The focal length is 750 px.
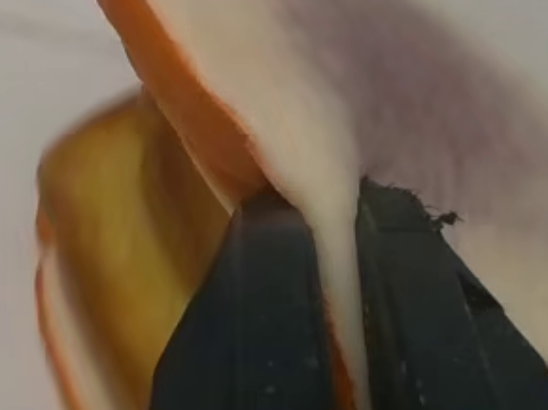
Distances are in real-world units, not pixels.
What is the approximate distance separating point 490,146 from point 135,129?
0.248ft

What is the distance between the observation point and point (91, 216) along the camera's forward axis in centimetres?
15.3

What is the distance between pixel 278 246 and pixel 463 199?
0.065 m

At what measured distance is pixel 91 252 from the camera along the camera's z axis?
14.8 cm

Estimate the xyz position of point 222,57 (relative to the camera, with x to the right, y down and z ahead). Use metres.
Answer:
(-0.007, -0.019, 0.097)

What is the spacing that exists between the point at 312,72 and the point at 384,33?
0.040 metres

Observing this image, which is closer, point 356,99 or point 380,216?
point 380,216

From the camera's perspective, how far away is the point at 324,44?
12.1 centimetres

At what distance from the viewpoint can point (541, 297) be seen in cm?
11.6

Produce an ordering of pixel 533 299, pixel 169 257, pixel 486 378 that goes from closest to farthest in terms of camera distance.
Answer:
pixel 486 378, pixel 533 299, pixel 169 257

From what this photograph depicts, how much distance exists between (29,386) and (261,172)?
11.7cm

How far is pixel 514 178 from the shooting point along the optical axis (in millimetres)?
144

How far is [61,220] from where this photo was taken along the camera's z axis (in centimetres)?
15.6

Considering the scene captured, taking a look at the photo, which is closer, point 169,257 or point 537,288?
point 537,288

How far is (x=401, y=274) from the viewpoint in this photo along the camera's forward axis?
72 millimetres

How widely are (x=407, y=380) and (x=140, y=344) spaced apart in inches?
3.16

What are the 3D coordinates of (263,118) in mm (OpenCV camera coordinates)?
(-1, -10, 89)

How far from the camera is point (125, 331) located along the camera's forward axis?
0.138 m

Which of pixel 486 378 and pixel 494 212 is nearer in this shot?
pixel 486 378

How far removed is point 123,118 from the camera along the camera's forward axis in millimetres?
168

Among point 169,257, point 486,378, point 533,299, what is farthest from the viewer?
point 169,257

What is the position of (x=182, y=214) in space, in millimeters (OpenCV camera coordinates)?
(-18, 2, 148)
